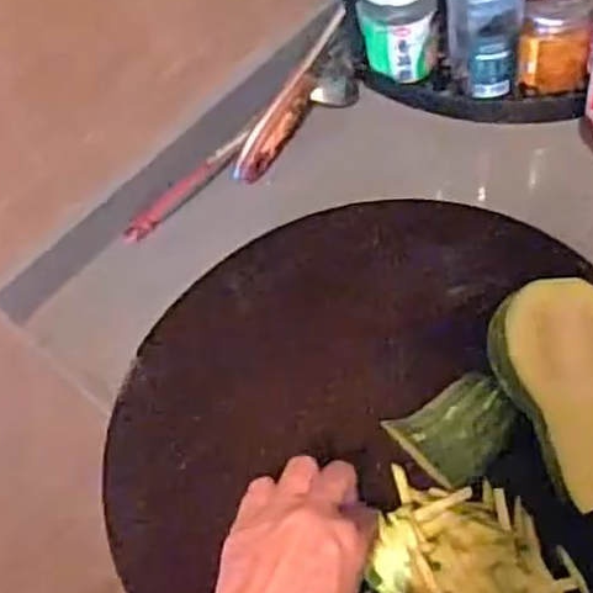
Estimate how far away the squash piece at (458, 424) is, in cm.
55.8
